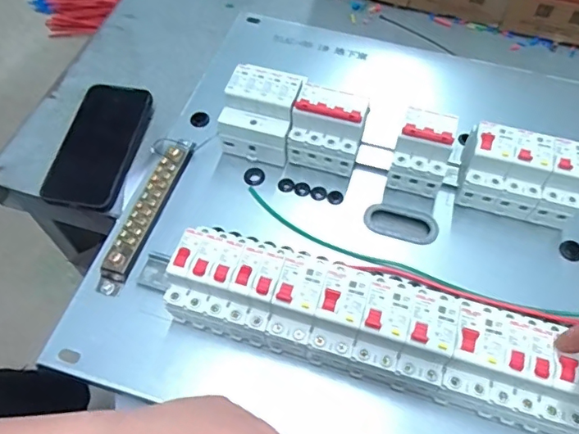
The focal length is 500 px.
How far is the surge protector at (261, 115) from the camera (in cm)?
54.4
